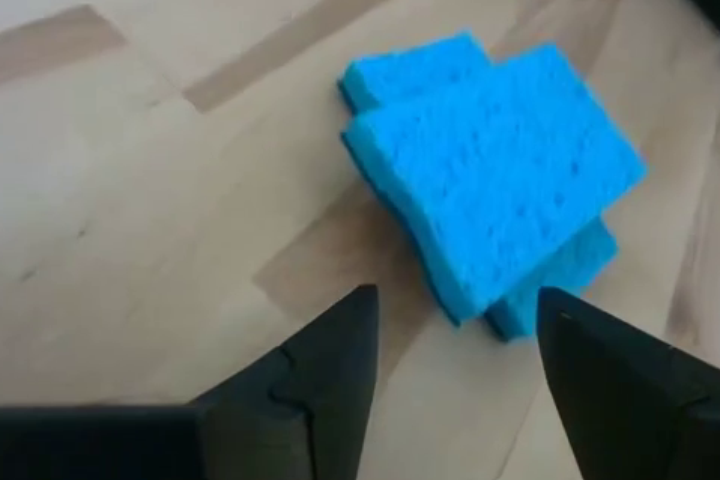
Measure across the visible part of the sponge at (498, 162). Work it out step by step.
True span: about 6.1 cm
Edges: (453, 84), (554, 257)
Span in the image = sqrt((554 - 453)^2 + (257 - 84)^2) = 200 px
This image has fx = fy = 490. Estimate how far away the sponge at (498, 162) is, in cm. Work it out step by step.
Distance from the camera = focal length * true span / span in the image = 490 * 6.1 / 200 = 14.9 cm
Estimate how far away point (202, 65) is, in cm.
15.5
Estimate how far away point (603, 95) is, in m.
0.260
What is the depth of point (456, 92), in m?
0.150
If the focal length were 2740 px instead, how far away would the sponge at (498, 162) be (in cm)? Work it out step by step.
Distance from the camera = focal length * true span / span in the image = 2740 * 6.1 / 200 = 83.6 cm
